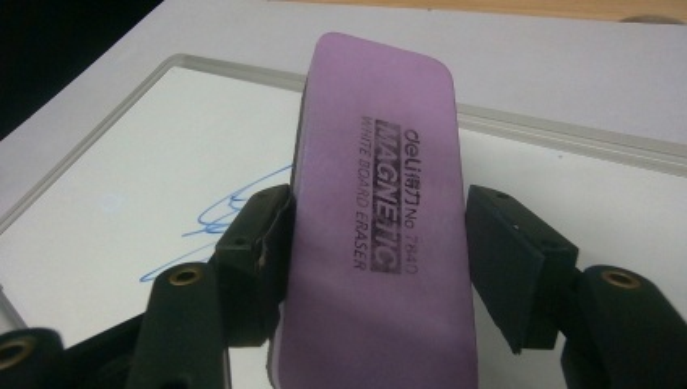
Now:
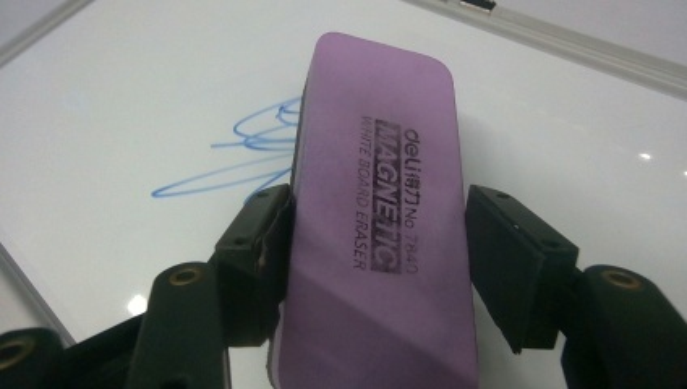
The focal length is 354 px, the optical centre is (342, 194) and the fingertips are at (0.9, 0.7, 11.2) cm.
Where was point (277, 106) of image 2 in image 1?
[230, 196]
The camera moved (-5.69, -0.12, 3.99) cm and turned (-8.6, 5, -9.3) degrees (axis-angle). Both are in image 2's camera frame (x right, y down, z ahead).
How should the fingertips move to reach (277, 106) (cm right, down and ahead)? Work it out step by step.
In image 1: (230, 196)
Lens distortion: small
Corrected for the turn = (230, 196) rotated by (8.6, -5, 9.3) degrees = (199, 120)
Shift in x = 199 - 277 = -78 px
Pixels from centre = 199 - 342 = -143 px
Depth = (focal length × move right - pixels from centre × move ahead) / shift = (354 × (-5.69) - (-143) × 3.99) / (-78) = (-2014.26 - (-570.57)) / (-78) = -1443.69 / (-78) = 18.5 cm
Right of the camera = (x - centre x) × depth / focal length = (277 - 342) × 18.5 / 354 = -3.4 cm
Down from the camera = (y - centre y) × depth / focal length = (106 - 194) × 18.5 / 354 = -4.6 cm
Offset = (right, down, depth) - fingertips = (-3.4, -4.6, 18.5) - (0.9, 0.7, 11.2) = (-4.3, -5.3, 7.3) cm
If I closed now, would that point be between the fingertips? no
